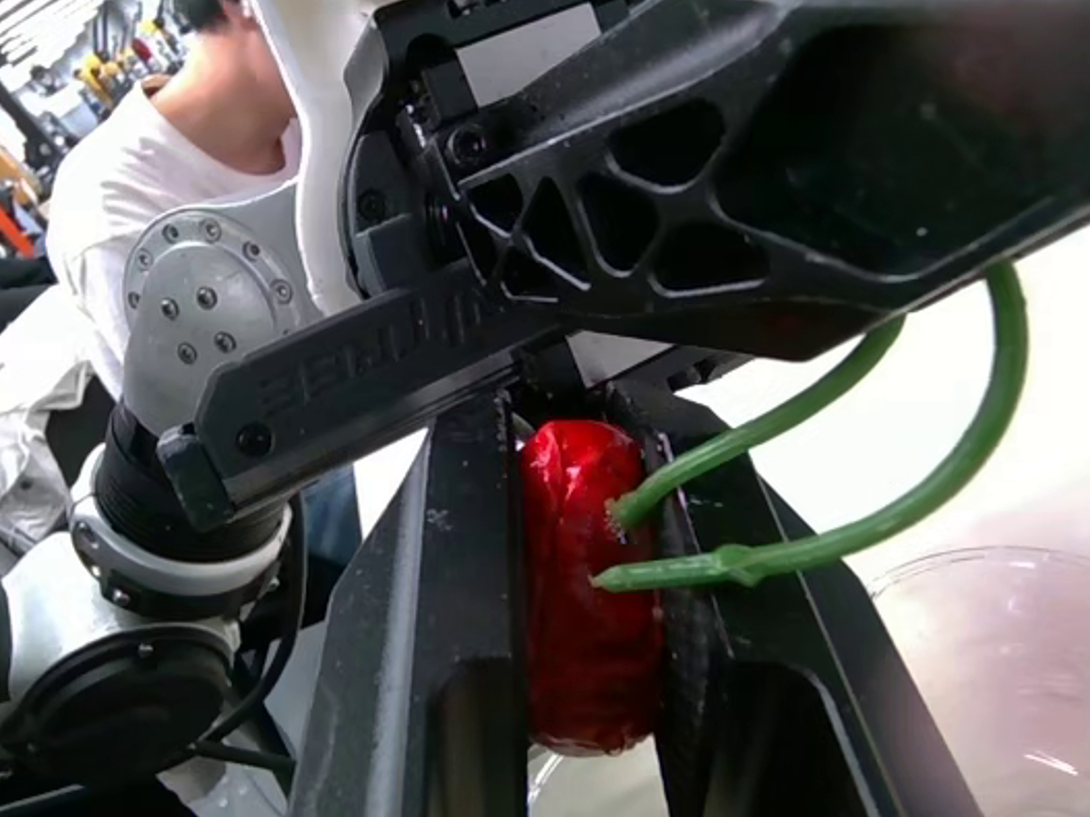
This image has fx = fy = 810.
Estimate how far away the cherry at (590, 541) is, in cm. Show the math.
Physical size ≈ 2.8 cm
Endpoints: (586, 421), (598, 752)
Apparent size = √((598 - 586)² + (752 - 421)²) = 331 px
Depth = focal length · physical size / apparent size = 810 · 2.8 / 331 = 6.9 cm
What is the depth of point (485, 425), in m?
0.08
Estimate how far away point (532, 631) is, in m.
0.07
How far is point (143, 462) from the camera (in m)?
0.23
